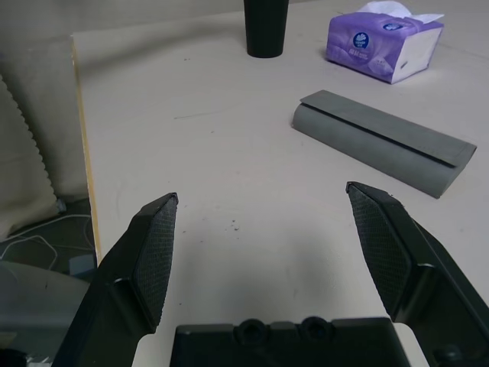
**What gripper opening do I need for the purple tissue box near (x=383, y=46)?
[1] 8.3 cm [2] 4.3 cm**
[1] 8.3 cm

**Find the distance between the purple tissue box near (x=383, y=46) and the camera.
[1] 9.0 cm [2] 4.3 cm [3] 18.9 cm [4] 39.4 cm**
[4] 39.4 cm

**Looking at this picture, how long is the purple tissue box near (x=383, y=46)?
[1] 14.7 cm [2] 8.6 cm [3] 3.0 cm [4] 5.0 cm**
[1] 14.7 cm

